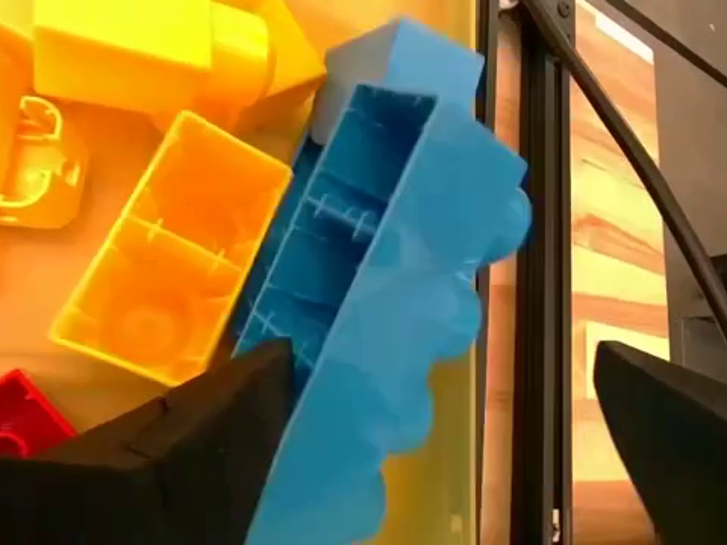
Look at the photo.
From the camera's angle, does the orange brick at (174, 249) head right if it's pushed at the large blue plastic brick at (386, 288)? yes
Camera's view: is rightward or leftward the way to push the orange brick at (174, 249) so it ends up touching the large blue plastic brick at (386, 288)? rightward
